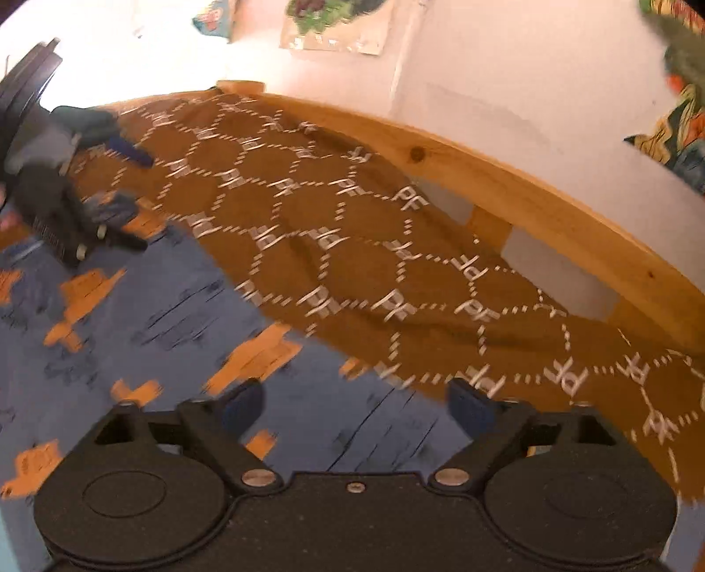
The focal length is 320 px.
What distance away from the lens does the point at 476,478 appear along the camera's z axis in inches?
2.12

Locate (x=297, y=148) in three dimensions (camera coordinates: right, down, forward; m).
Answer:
(-0.079, -0.204, 0.398)

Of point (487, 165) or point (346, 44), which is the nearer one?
point (487, 165)

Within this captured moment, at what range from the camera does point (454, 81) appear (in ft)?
1.10

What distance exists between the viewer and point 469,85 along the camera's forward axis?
1.066 feet

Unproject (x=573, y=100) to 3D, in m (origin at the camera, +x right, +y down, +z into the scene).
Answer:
(0.238, -0.223, 0.253)

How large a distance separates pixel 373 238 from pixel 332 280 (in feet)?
0.21

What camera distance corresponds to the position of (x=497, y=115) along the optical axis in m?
0.32

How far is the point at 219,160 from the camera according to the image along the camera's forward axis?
36.2 centimetres

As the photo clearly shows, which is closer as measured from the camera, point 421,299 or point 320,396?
point 320,396

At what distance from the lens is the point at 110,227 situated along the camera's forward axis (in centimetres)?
19.5

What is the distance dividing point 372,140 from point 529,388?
0.33 meters

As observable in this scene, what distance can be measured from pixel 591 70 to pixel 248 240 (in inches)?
16.86

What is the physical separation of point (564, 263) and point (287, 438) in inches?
11.72

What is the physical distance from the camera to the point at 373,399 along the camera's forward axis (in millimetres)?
218

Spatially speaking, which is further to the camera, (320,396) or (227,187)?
(227,187)

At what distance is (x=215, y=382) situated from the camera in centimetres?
22.6
